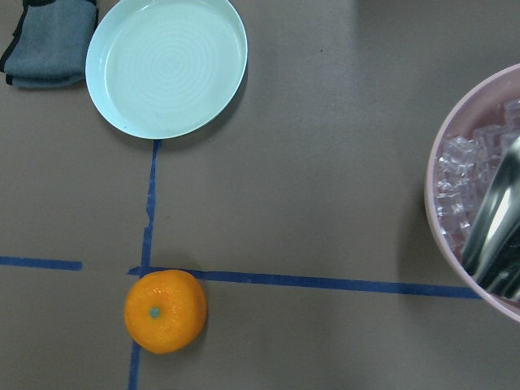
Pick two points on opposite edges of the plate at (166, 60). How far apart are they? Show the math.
True span ≈ 18.3 cm
Edges: (85, 69), (244, 69)
Span in pixels = 244 - 85 = 159 px
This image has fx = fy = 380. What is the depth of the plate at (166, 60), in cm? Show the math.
Depth = focal length × true span / span in pixels = 380 × 18.3 / 159 = 43.7 cm
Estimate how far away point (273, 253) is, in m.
0.375
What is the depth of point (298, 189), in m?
0.381
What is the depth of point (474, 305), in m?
0.338
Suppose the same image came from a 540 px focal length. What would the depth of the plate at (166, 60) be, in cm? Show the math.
Depth = focal length × true span / span in pixels = 540 × 18.3 / 159 = 62.2 cm
